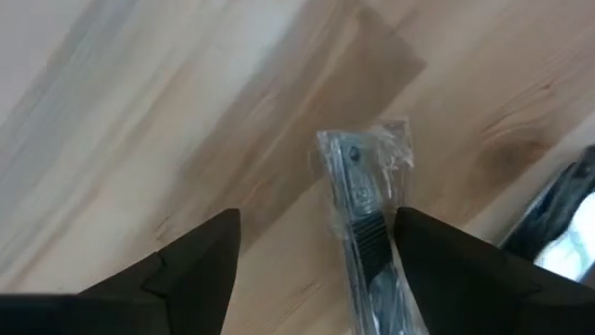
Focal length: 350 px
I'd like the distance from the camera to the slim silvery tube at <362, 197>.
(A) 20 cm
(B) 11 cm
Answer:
B
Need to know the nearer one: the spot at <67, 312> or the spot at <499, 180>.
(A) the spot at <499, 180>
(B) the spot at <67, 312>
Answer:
B
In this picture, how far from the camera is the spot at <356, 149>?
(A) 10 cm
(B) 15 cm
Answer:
A
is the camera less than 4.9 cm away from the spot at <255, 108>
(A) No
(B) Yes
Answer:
A
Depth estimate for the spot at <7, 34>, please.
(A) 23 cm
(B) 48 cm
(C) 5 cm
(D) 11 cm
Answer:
D
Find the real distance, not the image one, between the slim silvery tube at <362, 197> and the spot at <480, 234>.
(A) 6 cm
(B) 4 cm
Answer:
B
